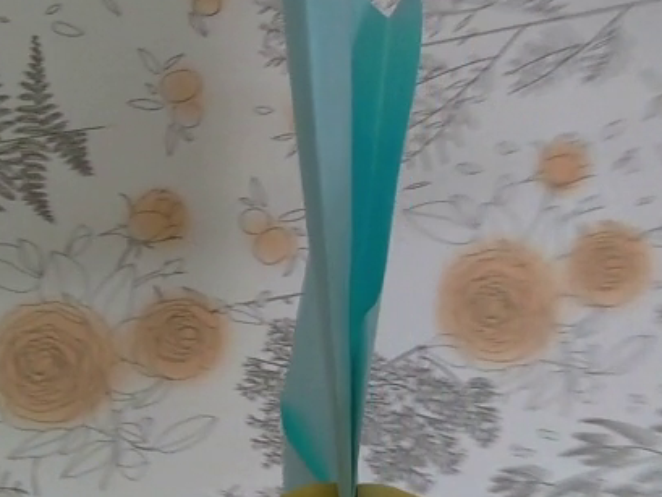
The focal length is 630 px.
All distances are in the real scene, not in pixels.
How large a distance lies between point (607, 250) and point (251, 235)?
123mm

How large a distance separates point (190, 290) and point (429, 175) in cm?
8.9

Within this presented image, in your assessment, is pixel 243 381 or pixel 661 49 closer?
pixel 243 381

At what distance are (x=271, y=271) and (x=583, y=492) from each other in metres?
0.129

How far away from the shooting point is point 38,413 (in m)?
0.197

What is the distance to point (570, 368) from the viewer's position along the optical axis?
0.697 ft

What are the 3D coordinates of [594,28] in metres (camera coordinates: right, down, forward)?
(0.094, -0.078, 0.227)

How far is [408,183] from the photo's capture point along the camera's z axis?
0.215m

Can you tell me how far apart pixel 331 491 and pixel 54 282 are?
0.149 m

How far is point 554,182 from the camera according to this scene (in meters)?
0.219

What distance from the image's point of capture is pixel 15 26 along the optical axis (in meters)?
0.210

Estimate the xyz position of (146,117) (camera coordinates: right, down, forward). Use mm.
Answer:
(-61, -43, 210)

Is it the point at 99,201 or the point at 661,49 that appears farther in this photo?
the point at 661,49

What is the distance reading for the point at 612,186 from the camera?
0.221m

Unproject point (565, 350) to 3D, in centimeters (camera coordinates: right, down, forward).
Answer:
(8.0, 3.5, 21.3)

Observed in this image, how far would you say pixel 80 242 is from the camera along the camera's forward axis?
8.02 inches

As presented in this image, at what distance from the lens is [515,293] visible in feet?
0.701

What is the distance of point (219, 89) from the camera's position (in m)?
0.213

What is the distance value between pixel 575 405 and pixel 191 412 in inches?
5.06

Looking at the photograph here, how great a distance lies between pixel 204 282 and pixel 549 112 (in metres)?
0.132
